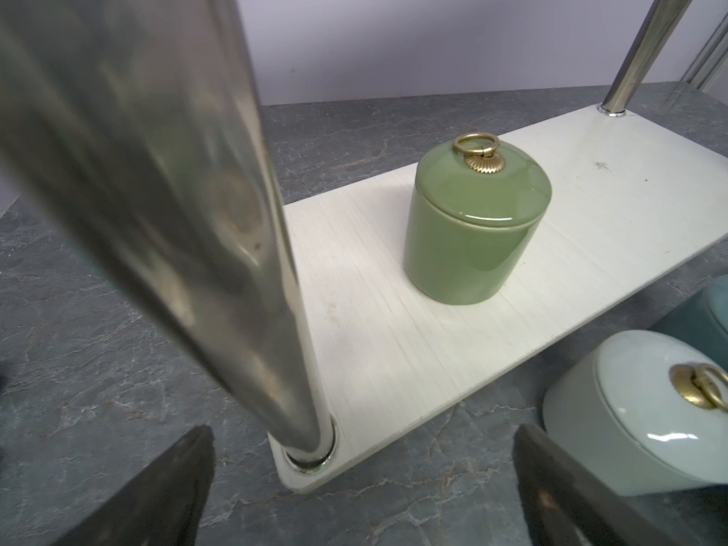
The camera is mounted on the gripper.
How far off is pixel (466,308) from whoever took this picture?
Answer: 21.4 centimeters
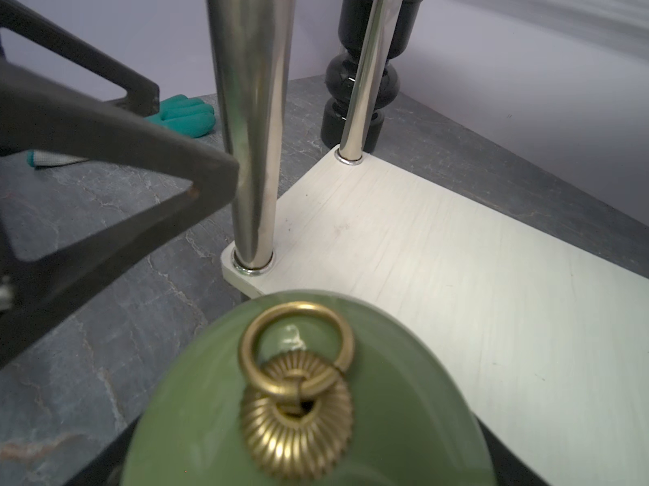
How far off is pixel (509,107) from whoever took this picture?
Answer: 50.5 centimeters
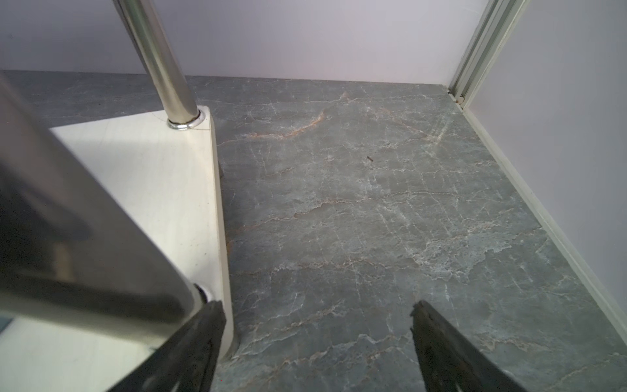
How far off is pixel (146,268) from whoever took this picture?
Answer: 6.9 centimeters
